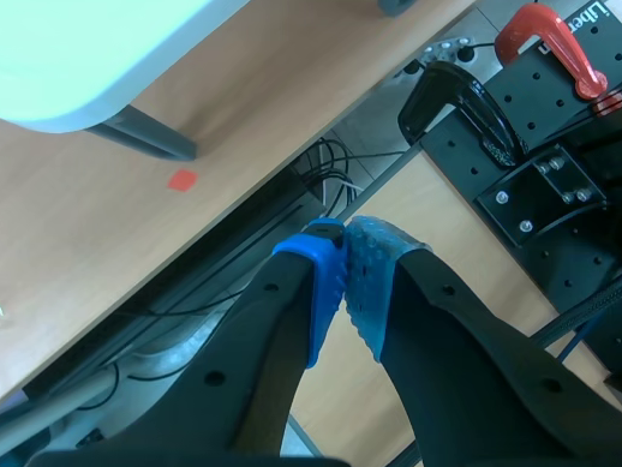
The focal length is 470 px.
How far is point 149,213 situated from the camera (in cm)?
44.7

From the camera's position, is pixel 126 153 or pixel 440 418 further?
pixel 126 153

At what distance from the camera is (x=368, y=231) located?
0.121 metres

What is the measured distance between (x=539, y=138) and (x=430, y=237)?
0.400ft

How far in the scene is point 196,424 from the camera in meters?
0.062

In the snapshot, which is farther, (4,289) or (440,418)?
(4,289)

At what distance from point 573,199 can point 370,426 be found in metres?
0.256

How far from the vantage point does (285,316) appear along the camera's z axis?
0.087 metres

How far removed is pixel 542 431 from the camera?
6.2cm

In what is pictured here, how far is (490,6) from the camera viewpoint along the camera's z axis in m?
1.091

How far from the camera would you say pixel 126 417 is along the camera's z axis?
1.229 metres

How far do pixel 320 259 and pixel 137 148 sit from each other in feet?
1.006

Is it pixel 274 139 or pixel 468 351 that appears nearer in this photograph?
pixel 468 351

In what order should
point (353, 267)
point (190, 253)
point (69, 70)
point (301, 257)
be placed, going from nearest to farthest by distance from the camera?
point (301, 257) → point (353, 267) → point (69, 70) → point (190, 253)

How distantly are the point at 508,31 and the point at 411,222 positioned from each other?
19.9cm

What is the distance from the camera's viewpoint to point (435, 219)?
414mm

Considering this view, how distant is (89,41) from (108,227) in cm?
26.2

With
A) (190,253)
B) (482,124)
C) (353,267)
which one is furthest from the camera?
(190,253)

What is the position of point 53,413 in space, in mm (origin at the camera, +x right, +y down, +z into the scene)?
(-455, 319, 825)

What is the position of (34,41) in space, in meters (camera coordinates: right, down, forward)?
(-0.134, -0.093, 0.222)

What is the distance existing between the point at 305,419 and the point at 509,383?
0.391m

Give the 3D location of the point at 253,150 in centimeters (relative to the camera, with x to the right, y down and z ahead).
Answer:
(-5.3, -7.7, 43.8)

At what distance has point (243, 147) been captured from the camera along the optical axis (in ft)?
1.441
